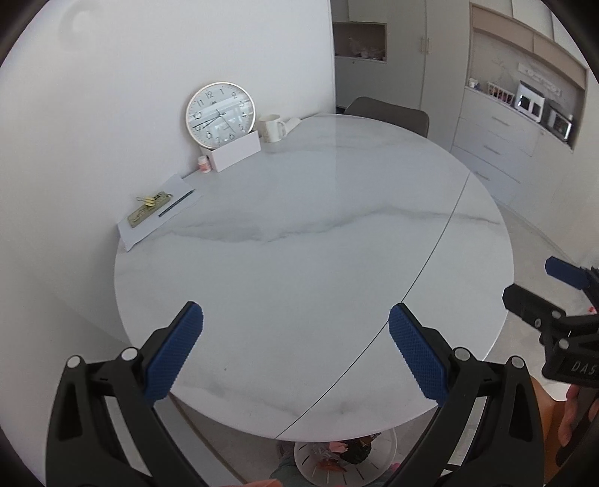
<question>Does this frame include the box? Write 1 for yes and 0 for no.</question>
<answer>1</answer>
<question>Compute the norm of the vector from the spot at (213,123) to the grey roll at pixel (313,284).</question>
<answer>grey roll not visible</answer>
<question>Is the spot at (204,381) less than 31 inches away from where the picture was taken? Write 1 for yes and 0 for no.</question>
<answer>1</answer>
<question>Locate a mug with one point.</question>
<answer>(271,127)</answer>
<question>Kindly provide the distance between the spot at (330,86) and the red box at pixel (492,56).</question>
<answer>not in the image</answer>
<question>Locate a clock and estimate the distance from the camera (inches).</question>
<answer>(220,113), 26.9 inches</answer>
